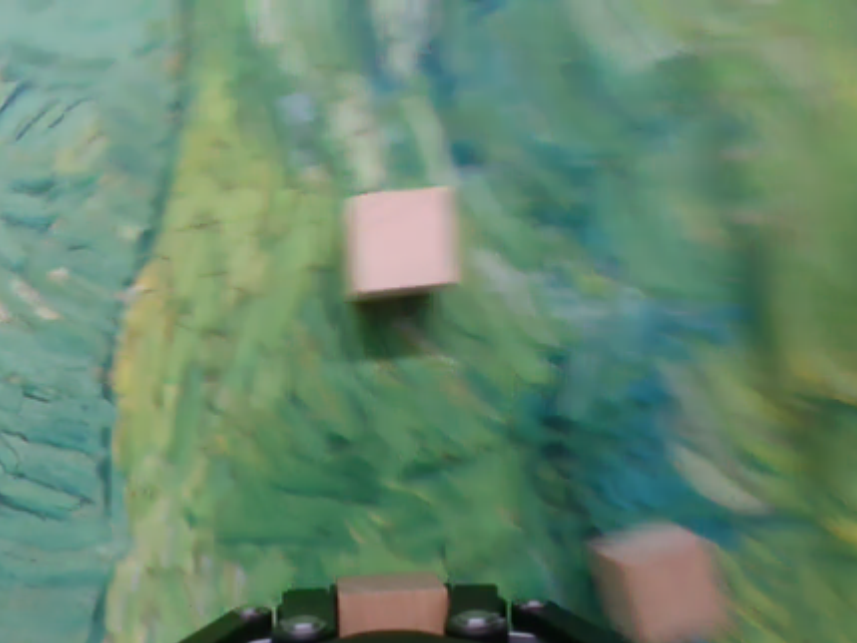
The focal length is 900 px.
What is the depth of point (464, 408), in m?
0.31
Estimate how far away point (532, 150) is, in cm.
31.4
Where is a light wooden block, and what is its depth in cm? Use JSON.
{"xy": [660, 582], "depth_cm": 29.0}
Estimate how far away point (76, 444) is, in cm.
29.0
